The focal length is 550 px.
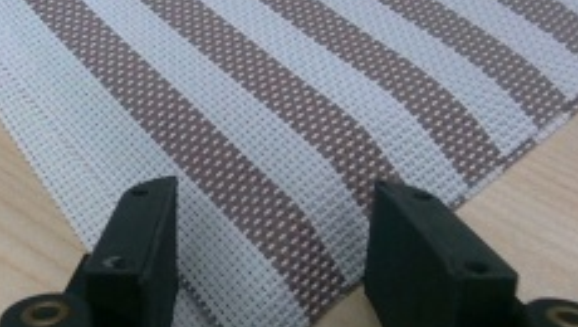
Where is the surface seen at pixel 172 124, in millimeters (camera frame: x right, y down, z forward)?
(-24, -8, 110)

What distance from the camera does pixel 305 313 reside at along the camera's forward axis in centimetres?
9.6

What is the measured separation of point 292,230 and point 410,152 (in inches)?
1.48

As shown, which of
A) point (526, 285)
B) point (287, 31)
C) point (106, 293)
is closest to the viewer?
point (106, 293)

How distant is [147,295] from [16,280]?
5.8 centimetres

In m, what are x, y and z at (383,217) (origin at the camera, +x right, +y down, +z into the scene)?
(0.014, 0.009, 0.088)

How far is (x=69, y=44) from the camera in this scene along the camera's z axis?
0.131 meters

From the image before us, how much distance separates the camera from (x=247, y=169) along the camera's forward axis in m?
0.105

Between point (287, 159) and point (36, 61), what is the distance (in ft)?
0.226

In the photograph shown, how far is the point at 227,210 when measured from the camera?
10.1 centimetres

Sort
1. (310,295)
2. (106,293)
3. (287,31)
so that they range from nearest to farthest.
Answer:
(106,293) < (310,295) < (287,31)

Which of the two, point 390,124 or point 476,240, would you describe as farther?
point 390,124

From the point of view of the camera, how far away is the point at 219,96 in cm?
11.5

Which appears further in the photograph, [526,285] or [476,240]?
[526,285]

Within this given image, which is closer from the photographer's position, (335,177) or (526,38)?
(335,177)

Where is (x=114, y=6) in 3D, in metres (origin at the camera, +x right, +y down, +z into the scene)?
(-0.045, -0.040, 0.137)

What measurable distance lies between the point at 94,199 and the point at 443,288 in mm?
73

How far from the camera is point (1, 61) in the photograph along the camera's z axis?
127 mm

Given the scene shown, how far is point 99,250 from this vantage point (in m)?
0.067

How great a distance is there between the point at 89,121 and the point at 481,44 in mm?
97

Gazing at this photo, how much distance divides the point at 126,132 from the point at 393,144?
0.188 feet

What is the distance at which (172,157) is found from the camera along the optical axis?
0.106 m

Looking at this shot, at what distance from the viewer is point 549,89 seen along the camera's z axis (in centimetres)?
13.9
